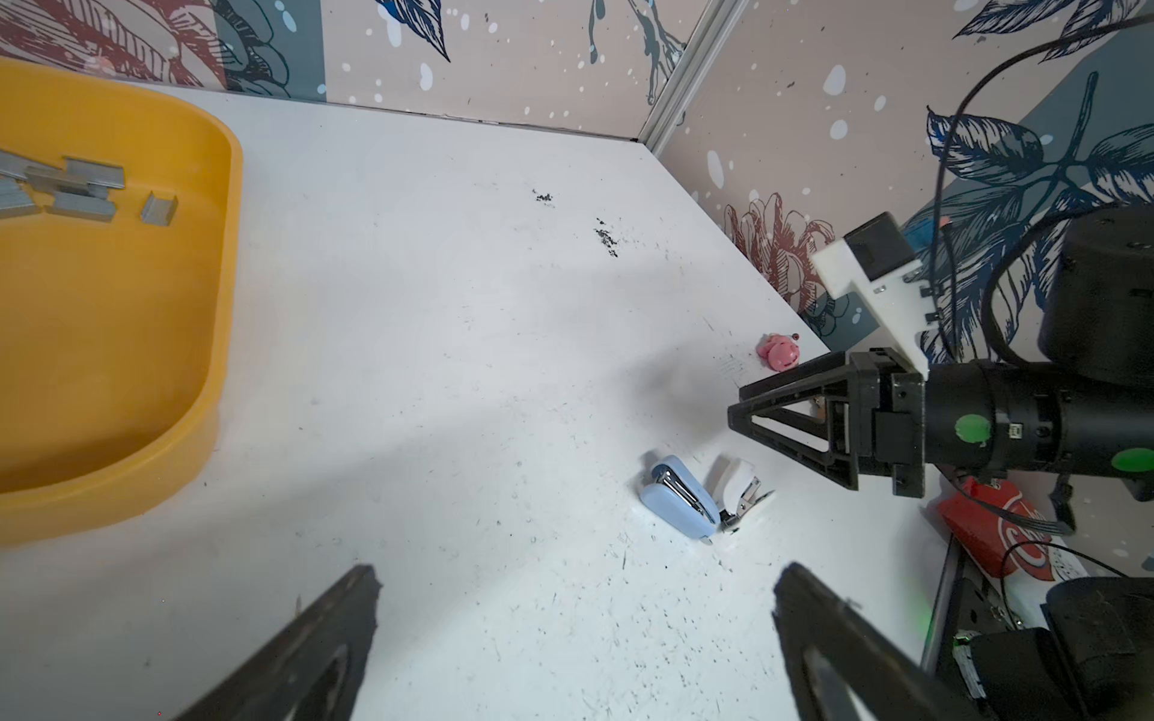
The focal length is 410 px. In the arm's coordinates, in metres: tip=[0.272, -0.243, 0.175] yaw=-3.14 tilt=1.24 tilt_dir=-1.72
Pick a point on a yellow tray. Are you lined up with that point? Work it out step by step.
Yellow tray: at (114, 294)
Where the gripper would land if lowered vertically: (434, 676)
Gap right in the image ≈ -0.221 m
Gap up in the image ≈ 0.159 m
Image right, in the arm's axes = (cos(yaw), sin(yaw)) = (cos(-3.14), sin(-3.14)) = (-1.000, -0.002)
Image up, in the arm's axes = (-sin(yaw), cos(yaw)) = (0.002, -1.000)
Move = gap right · image right + gap up · image up = -0.221 · (-1.000, -0.002) + 0.159 · (0.002, -1.000) = (0.221, -0.159) m
New position = tip + move = (0.272, -0.243) + (0.221, -0.159) = (0.493, -0.402) m
Length of the move = √(0.221² + (-0.159)²) = 0.272 m
Lined up (within 0.02 m)? 0.272 ≥ 0.02, so no
